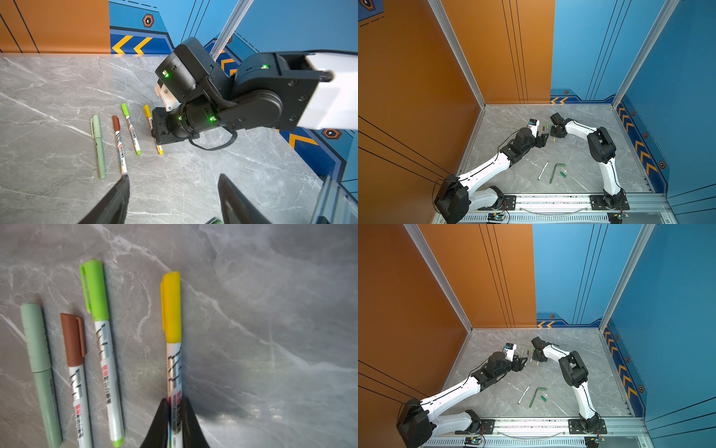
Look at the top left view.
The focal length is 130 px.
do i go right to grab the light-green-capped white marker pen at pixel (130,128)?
no

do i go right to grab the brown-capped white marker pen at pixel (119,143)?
no

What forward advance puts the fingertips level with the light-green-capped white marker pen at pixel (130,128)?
19.7 centimeters

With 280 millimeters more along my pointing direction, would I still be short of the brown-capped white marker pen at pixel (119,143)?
no

